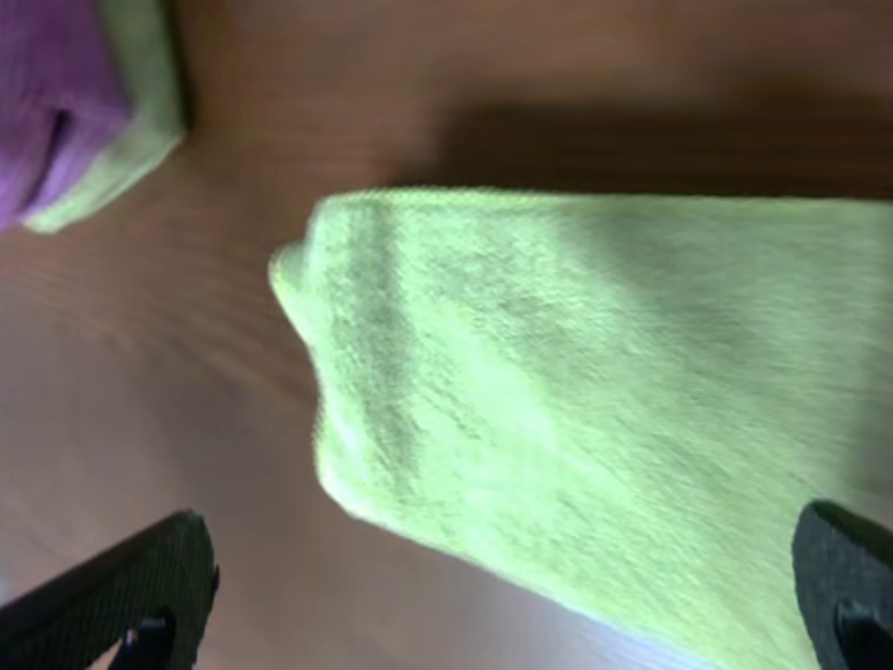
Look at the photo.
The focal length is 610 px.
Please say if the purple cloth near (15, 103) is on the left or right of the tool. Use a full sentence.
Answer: From the hand's current position, the purple cloth near (15, 103) is to the left.
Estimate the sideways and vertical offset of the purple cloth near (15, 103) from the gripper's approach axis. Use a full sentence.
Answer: In the gripper's own frame, pointing the fingers straight at the purple cloth near (15, 103) calls for a shift of 197 mm left and 55 mm up.
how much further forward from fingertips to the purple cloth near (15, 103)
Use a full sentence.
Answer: The approach depth from the fingertips to the purple cloth near (15, 103) is about 189 mm.
